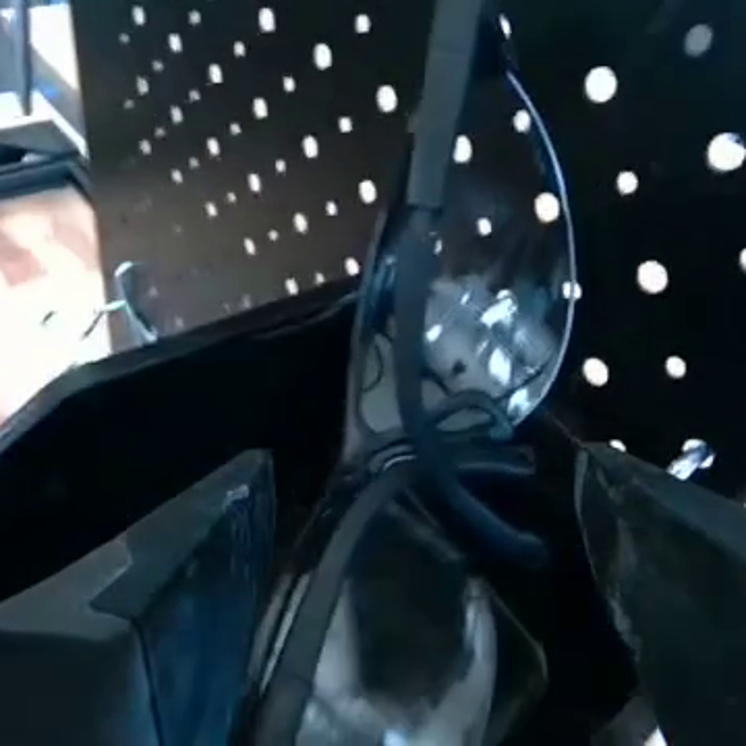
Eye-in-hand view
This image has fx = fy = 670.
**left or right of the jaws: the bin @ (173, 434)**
Left

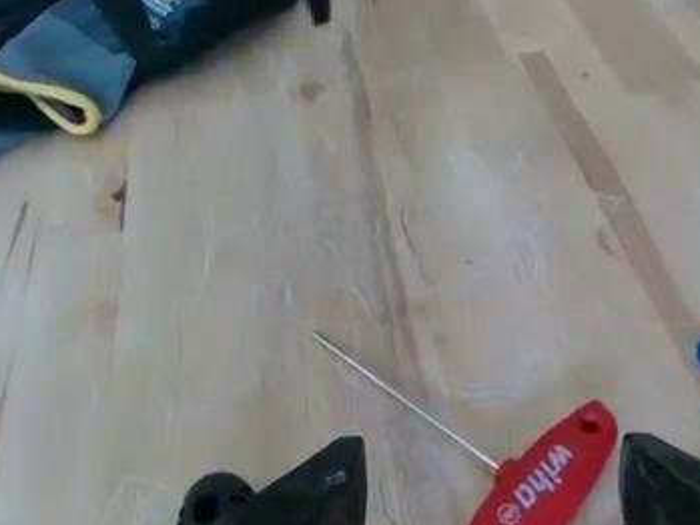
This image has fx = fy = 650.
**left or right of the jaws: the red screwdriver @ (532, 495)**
Right

